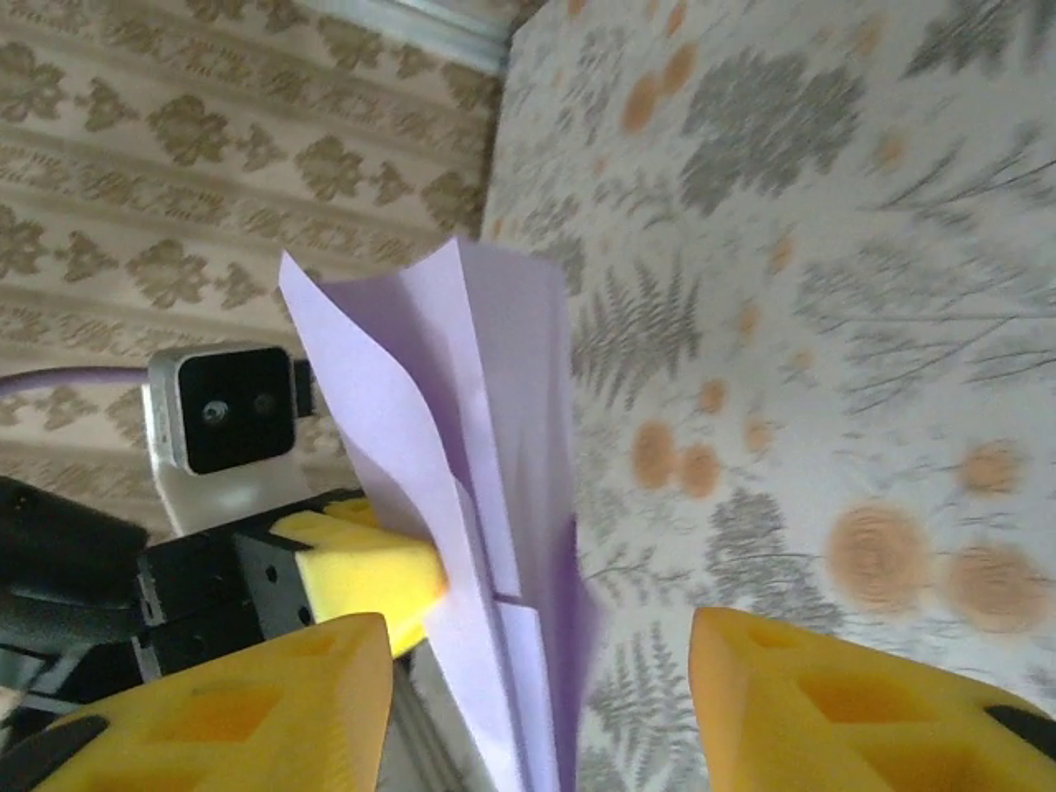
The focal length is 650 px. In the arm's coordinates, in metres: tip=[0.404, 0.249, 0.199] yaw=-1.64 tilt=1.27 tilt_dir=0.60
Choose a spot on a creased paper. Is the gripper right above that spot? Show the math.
Creased paper: at (505, 497)
Going straight down, the gripper lands: right of the image
Gap right in the image ≈ -0.060 m
Gap up in the image ≈ 0.037 m
Image right, in the arm's axes = (cos(yaw), sin(yaw)) = (cos(-1.64), sin(-1.64)) = (-0.069, -0.998)
Image up, in the arm's axes = (-sin(yaw), cos(yaw)) = (0.998, -0.069)
Move = gap right · image right + gap up · image up = -0.060 · (-0.069, -0.998) + 0.037 · (0.998, -0.069) = (0.041, 0.057) m
Goal = tip + move = (0.404, 0.249) + (0.041, 0.057) = (0.445, 0.306) m
Length of the move = √(0.041² + 0.057²) = 0.070 m
Lined up (within 0.02 m)? 0.070 ≥ 0.02, so no
